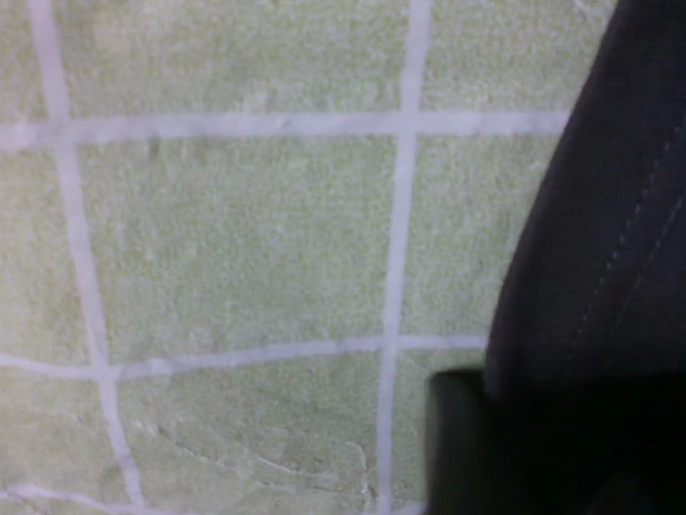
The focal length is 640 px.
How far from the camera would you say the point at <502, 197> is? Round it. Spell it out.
ten centimetres
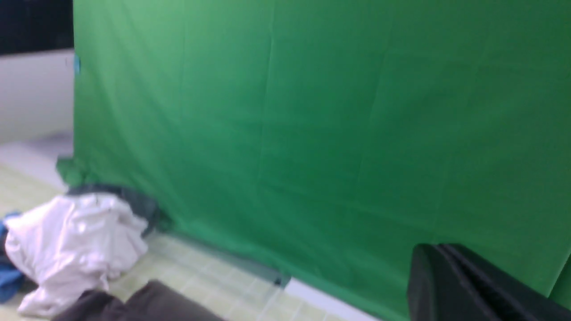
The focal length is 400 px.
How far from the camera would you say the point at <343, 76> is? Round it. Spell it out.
sixty-four centimetres
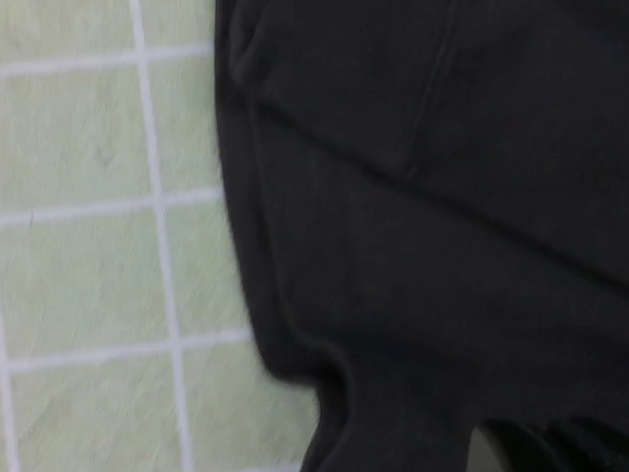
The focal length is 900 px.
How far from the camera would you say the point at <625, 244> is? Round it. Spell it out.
twenty-eight centimetres
